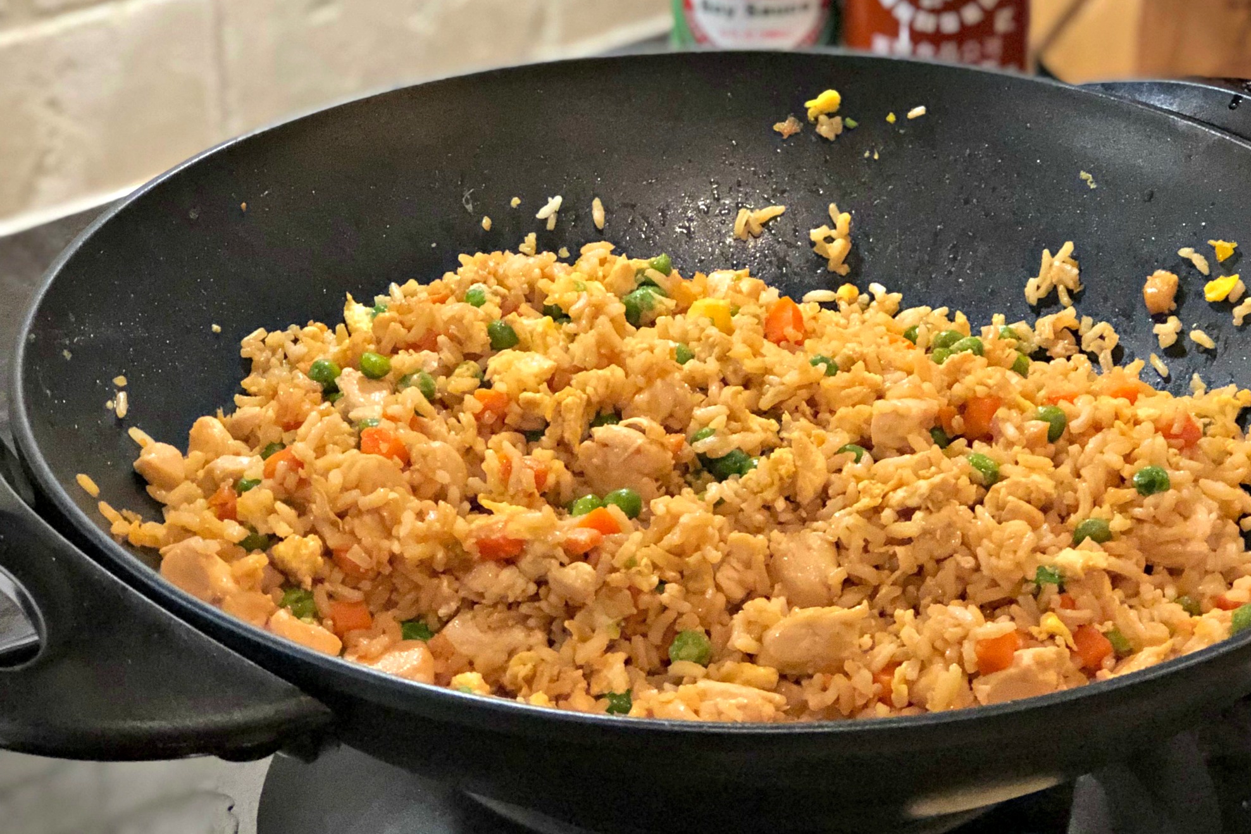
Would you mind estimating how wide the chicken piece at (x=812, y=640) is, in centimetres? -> 1.6
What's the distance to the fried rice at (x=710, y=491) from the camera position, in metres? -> 0.716
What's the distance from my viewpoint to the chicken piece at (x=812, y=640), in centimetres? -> 67.7
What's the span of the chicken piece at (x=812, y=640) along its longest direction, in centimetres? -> 2.7
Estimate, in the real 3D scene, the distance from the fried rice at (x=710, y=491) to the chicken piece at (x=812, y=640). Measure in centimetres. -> 5.6
